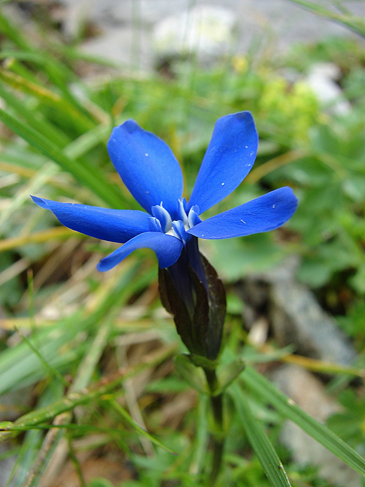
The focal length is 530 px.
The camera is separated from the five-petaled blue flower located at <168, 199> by 2.0 inches.
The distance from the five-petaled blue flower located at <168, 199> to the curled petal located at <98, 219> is 0.3 inches.
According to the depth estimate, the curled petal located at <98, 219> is 1.7 inches from the camera.
